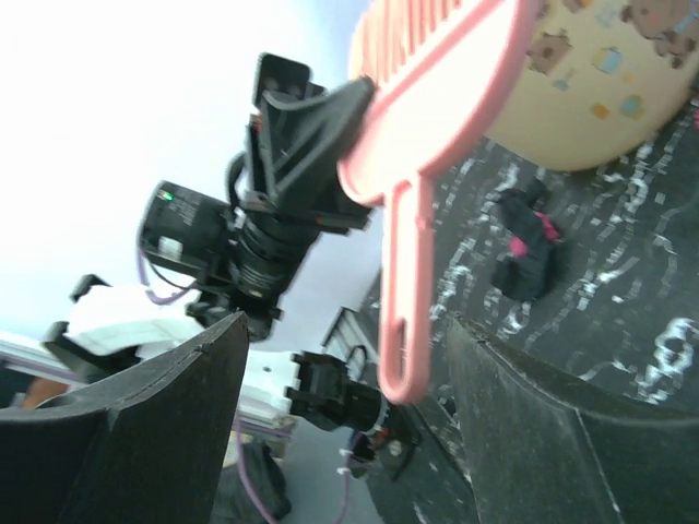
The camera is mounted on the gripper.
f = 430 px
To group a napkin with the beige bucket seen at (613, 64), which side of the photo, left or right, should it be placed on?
right
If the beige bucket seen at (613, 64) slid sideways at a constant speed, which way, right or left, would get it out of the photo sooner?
right
